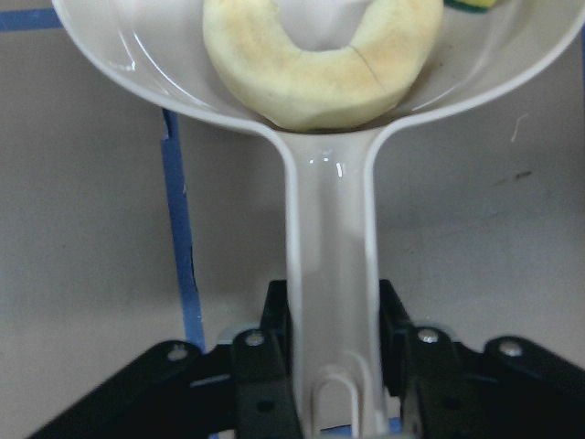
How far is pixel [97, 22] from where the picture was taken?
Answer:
It's roughly 16.3 cm from the lens.
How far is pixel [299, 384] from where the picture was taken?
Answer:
It's roughly 13.6 cm from the lens.
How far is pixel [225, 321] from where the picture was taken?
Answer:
It's roughly 22.7 cm from the lens.
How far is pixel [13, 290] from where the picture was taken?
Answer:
It's roughly 21.6 cm from the lens.
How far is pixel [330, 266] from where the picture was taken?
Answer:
It's roughly 14.4 cm from the lens.
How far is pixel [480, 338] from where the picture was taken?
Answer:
It's roughly 24.1 cm from the lens.
